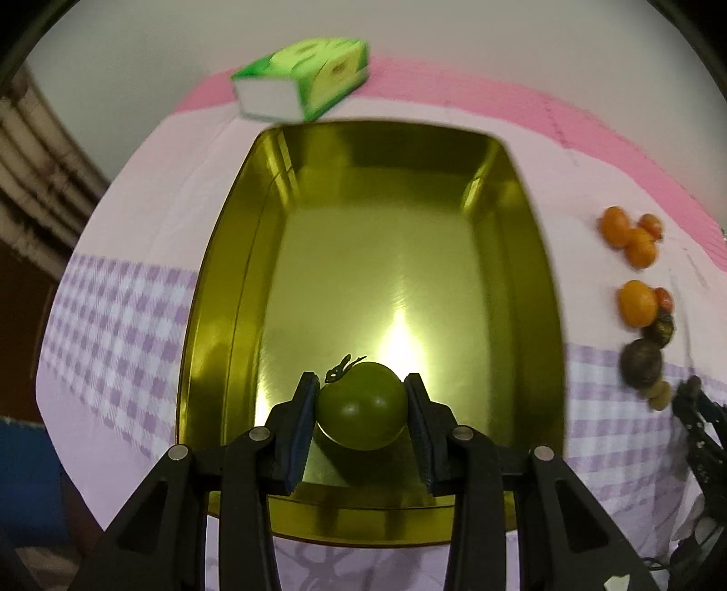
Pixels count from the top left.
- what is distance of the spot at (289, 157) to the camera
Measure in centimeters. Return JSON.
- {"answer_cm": 18.7}
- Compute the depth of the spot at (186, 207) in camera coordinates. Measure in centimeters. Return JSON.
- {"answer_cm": 19.8}
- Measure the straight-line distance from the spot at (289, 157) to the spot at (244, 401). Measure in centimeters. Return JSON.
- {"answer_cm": 17.4}
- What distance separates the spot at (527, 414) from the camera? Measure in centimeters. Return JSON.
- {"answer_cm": 12.8}
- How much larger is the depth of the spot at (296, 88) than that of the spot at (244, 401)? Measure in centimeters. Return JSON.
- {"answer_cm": 4.2}
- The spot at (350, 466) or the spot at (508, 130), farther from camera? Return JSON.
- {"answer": "spot at (508, 130)"}
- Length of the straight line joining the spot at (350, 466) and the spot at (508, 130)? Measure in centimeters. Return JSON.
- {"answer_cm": 33.8}
